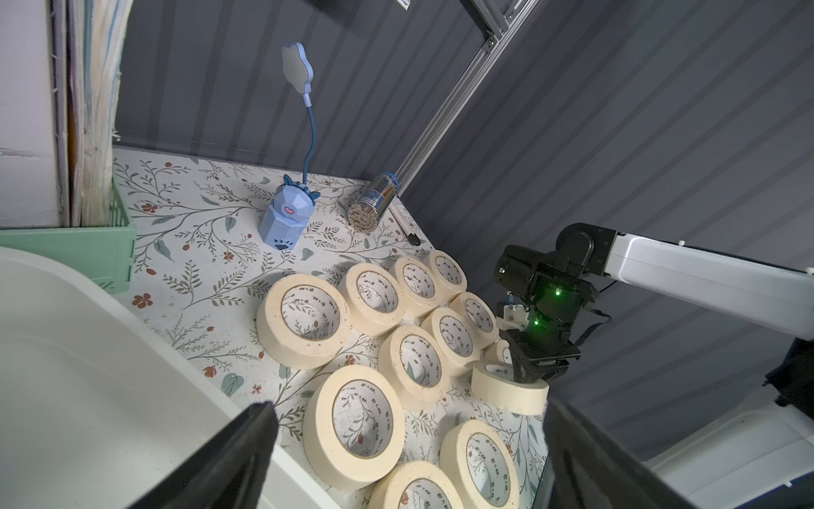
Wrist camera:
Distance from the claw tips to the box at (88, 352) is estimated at 29 cm.
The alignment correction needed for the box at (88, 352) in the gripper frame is 25 cm left and 8 cm down.
